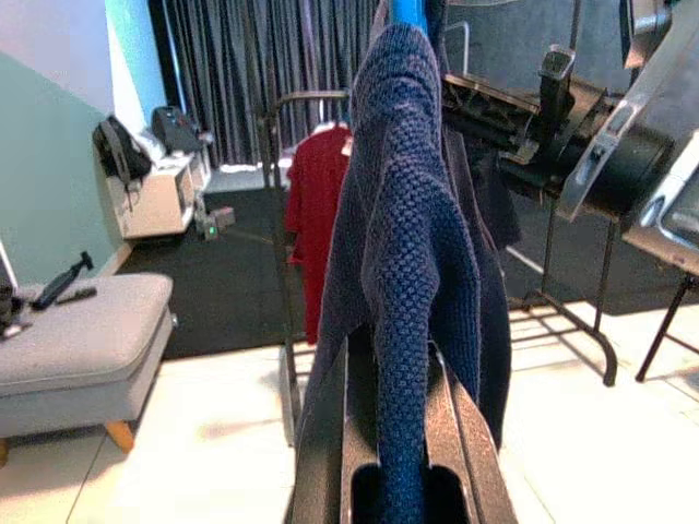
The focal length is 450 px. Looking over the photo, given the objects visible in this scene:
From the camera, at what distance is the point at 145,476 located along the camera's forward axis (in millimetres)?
1081

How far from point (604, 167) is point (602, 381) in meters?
1.429

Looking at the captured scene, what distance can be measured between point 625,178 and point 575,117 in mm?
35

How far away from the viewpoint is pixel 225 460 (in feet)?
3.642

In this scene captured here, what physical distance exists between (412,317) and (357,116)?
47mm

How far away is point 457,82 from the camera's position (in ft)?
0.719

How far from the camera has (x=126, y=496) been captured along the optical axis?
1.038m

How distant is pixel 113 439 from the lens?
1121 mm

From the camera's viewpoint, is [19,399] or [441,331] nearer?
[441,331]

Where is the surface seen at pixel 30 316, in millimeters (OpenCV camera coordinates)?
(-830, 138, 1140)

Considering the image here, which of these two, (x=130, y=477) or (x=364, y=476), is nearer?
(x=364, y=476)

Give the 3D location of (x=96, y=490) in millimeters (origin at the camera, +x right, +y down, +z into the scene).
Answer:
(-605, 545, 1051)

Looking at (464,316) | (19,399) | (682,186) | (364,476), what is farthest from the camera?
(19,399)

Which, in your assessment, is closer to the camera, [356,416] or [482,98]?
[356,416]

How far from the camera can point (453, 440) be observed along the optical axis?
66 millimetres

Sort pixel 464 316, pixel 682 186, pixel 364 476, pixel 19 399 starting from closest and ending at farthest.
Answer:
pixel 364 476, pixel 464 316, pixel 682 186, pixel 19 399

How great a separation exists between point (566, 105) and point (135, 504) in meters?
1.197

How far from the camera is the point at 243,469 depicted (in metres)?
1.085

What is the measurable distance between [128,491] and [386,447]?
123.0cm

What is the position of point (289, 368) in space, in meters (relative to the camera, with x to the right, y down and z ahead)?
(-0.167, 0.294, 1.231)

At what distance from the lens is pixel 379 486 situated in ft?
0.211

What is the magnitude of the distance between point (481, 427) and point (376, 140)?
56mm

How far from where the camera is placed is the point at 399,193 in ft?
0.249
